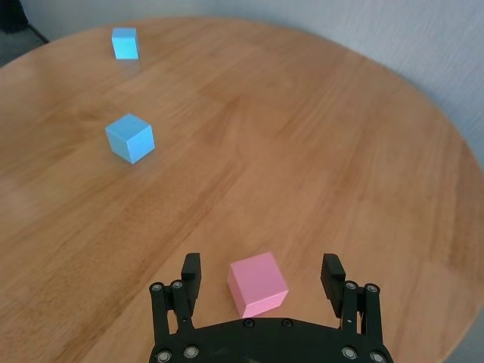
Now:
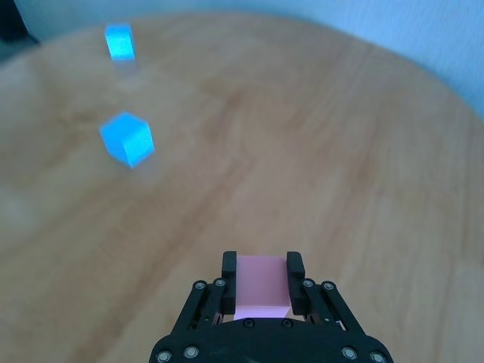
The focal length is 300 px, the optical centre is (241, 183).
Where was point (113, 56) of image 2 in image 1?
[117, 57]
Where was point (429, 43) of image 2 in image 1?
[417, 60]
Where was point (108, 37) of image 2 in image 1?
[114, 39]
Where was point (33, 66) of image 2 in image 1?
[41, 63]
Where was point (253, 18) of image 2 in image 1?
[253, 26]
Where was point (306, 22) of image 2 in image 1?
[304, 32]
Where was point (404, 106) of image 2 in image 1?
[390, 118]
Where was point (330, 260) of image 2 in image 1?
[311, 256]
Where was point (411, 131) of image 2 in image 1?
[394, 142]
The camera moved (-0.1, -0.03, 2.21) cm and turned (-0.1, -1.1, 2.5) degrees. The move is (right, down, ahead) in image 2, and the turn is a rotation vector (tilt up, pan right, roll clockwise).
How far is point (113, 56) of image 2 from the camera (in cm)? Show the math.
Same point in image 1: (117, 57)
Lens distortion: small
Without the rotation = (117, 57) rotated by (0.1, 1.1, -2.5) degrees = (118, 63)
Shift in y = 63 − 56 = 7 px, too small to triangulate
Depth by eye ≈ 39.8 cm
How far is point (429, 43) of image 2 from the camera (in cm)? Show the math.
Same point in image 1: (417, 60)
Lens distortion: small
Without the rotation = (417, 60) rotated by (0.1, 1.1, -2.5) degrees = (419, 50)
Shift in x = 419 − 429 = -10 px
Pixels from centre = 419 − 241 = 178 px
Depth = (focal length × move right − pixels from centre × move ahead) / shift = (300 × (-0.1) − 178 × 2.21) / (-10) = (-30 − 393.38) / (-10) = -423.38 / (-10) = 42.3 cm
